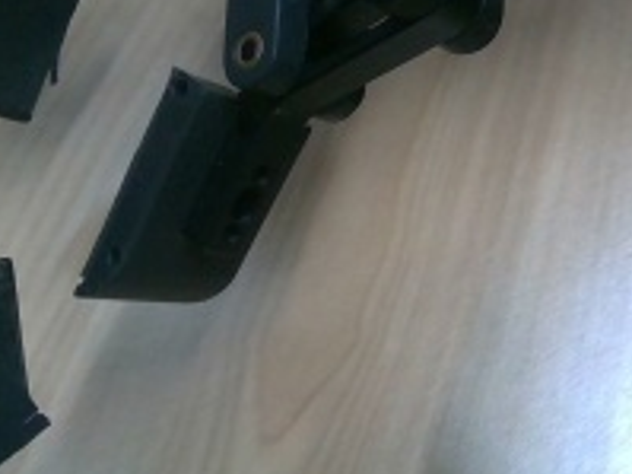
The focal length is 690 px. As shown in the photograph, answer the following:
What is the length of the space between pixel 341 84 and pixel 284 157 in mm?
18

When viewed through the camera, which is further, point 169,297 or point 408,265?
point 408,265

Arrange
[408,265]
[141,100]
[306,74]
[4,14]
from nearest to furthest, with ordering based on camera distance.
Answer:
1. [306,74]
2. [4,14]
3. [408,265]
4. [141,100]

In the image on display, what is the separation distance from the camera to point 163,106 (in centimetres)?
9.9

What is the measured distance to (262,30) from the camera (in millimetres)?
92

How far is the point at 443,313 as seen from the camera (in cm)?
17.0

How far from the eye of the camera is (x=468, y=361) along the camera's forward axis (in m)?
0.164

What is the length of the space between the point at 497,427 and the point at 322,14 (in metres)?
0.104

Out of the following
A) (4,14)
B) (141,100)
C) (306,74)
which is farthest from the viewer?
(141,100)

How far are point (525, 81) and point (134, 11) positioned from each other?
0.411 ft

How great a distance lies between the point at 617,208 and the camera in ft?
0.597

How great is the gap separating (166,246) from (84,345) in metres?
0.078

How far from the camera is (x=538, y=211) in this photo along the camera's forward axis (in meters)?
0.183

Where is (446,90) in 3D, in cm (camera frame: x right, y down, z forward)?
(3.7, -4.2, 20.3)

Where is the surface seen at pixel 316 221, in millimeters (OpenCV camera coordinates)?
(0, -4, 184)

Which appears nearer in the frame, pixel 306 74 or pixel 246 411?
pixel 306 74

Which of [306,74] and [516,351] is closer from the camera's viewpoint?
[306,74]

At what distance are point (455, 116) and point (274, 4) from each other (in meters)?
0.117

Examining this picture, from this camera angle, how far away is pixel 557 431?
0.508 feet

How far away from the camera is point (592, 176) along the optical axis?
18.7 cm

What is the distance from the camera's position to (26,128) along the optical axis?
20.5cm

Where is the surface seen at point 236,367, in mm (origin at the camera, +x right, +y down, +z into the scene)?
(-19, 32, 165)

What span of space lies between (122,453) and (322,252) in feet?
0.228
